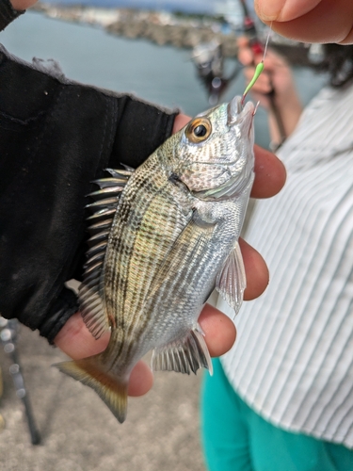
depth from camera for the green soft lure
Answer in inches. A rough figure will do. 8 inches
